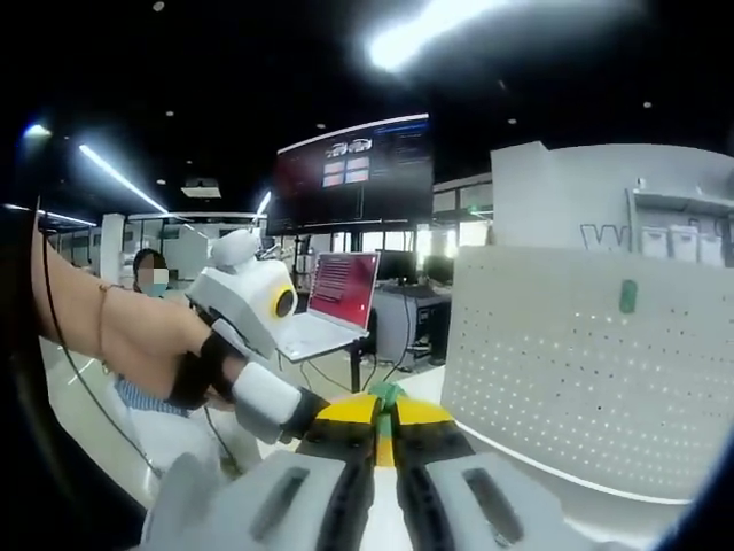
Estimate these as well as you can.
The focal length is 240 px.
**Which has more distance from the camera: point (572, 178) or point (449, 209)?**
Point (449, 209)

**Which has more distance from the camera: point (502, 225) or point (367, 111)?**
Point (502, 225)

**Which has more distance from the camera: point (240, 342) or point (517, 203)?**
Point (517, 203)

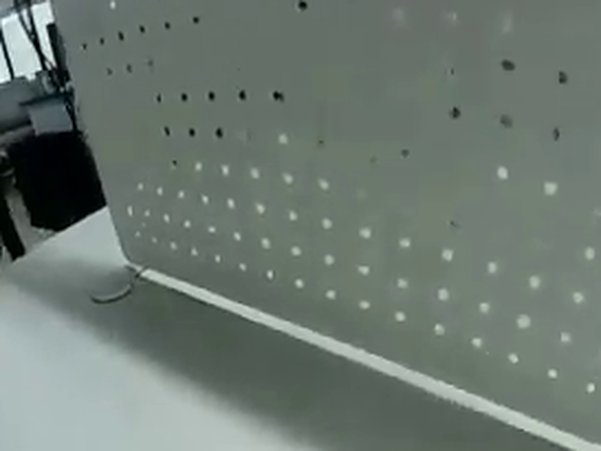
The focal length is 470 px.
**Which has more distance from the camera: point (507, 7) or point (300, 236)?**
Point (300, 236)

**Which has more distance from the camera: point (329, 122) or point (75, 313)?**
Point (75, 313)

